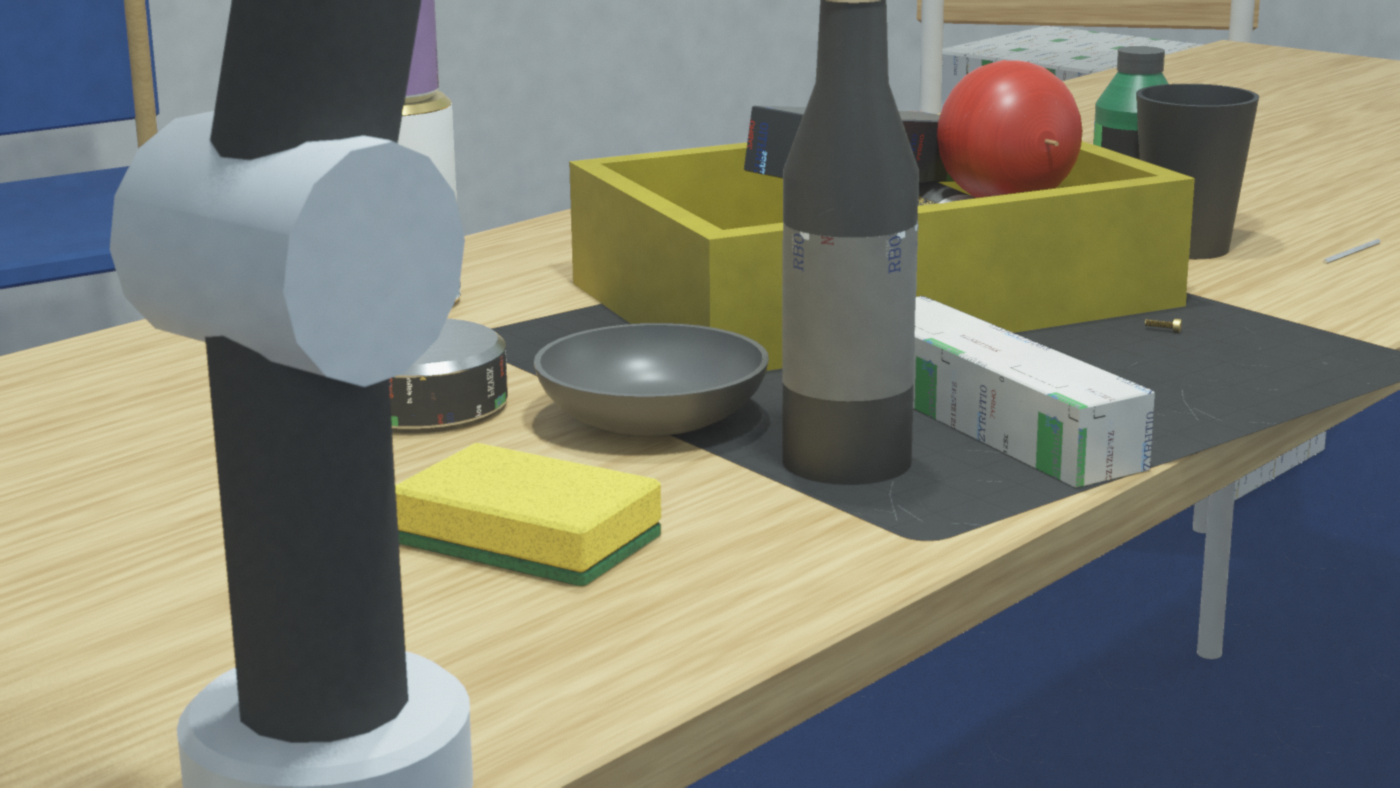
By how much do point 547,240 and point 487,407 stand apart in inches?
13.68

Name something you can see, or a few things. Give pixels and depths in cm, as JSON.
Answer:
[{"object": "bolt", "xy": [1164, 324], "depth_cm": 114.8}, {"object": "sponge", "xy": [529, 513], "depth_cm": 84.4}]

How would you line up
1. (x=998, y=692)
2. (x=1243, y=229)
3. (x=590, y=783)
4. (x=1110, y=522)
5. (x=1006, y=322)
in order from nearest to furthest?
(x=590, y=783)
(x=1110, y=522)
(x=1006, y=322)
(x=1243, y=229)
(x=998, y=692)

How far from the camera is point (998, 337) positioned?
1.016 metres

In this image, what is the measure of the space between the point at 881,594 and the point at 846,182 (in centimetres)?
18.3

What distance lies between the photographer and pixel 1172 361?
1.101 meters

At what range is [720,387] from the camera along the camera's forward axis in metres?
0.972

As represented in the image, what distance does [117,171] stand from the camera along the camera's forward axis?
281.3cm

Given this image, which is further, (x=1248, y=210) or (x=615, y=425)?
(x=1248, y=210)

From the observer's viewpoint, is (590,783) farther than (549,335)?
No

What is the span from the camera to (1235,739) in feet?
7.339

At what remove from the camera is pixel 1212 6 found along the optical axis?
2.563 metres

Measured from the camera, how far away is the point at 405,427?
100.4 cm

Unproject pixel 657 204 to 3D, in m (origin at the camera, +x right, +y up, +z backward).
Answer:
(-0.023, 0.103, -1.127)

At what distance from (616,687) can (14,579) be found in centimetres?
26.9

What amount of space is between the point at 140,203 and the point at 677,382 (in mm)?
476

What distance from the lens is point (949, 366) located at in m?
1.000

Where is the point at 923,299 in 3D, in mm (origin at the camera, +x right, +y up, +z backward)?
(116, 49, -1079)
